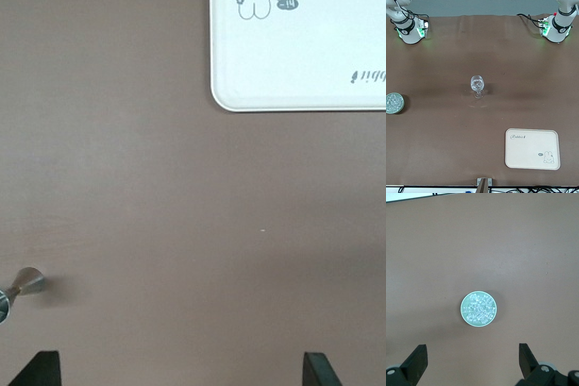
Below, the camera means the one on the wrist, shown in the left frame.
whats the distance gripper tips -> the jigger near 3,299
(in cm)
41.7 cm
